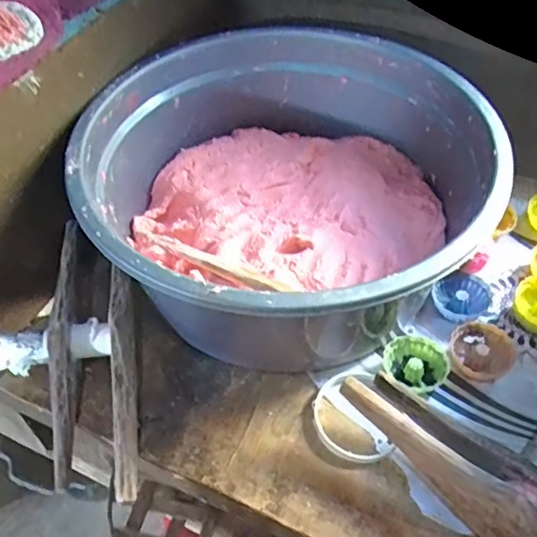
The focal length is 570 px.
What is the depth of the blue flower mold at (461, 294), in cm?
62.6
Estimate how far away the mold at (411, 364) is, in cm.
57.5
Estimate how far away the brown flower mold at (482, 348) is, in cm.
57.9
